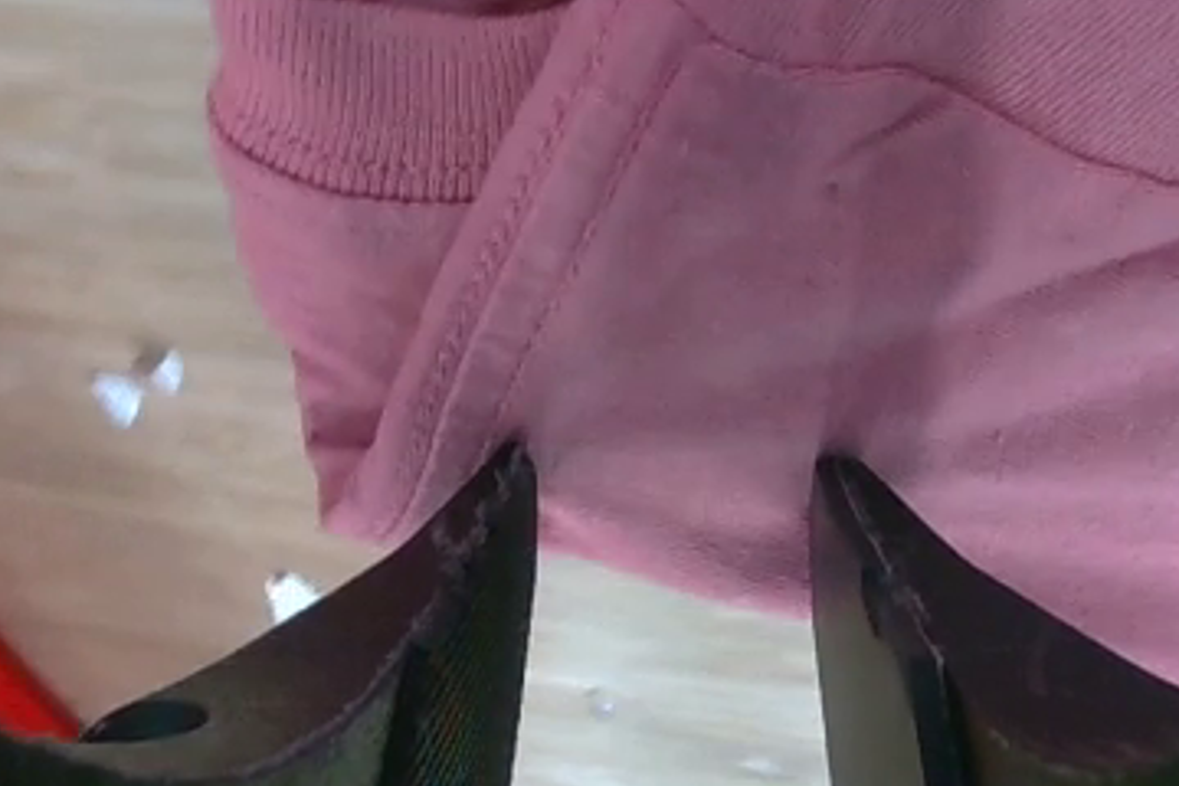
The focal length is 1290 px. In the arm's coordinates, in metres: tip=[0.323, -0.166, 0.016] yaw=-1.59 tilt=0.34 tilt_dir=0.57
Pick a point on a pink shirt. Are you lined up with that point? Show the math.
Pink shirt: at (1088, 31)
Where the gripper would land: (681, 488)
Gap right in the image ≈ 0.037 m
Gap up in the image ≈ 0.058 m
Image right, in the arm's axes = (cos(yaw), sin(yaw)) = (cos(-1.59), sin(-1.59)) = (-0.019, -1.000)
Image up, in the arm's axes = (-sin(yaw), cos(yaw)) = (1.000, -0.019)
Move = gap right × image right + gap up × image up = 0.037 × (-0.019, -1.000) + 0.058 × (1.000, -0.019) = (0.057, -0.038) m
Goal = tip + move = (0.323, -0.166) + (0.057, -0.038) = (0.380, -0.204) m
Distance to move = √(0.057² + (-0.038)²) = 0.069 m
Lined up (within 0.02 m)? 0.069 ≥ 0.02, so no
